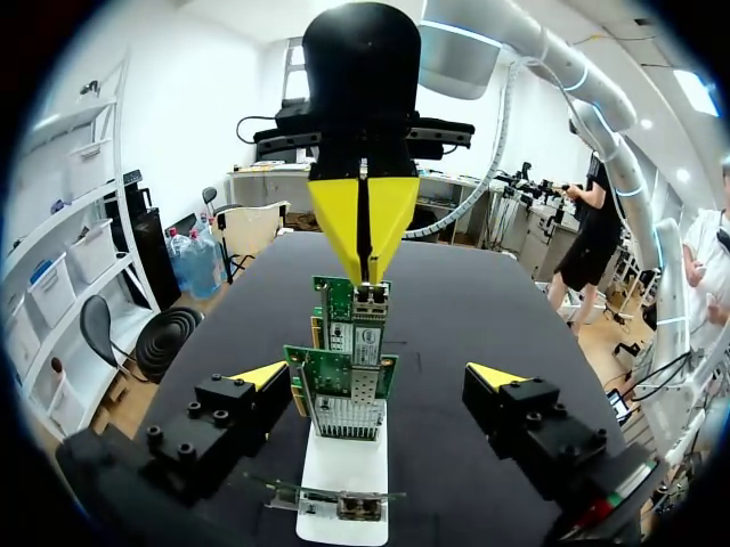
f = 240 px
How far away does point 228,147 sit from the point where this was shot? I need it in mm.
2077 mm.

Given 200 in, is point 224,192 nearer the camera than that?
Yes.

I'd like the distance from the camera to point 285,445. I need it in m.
0.190 m.

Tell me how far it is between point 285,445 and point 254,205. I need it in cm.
327.3 cm.

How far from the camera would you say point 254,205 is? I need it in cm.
283.6 cm.

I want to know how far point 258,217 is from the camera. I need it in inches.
47.7 in.

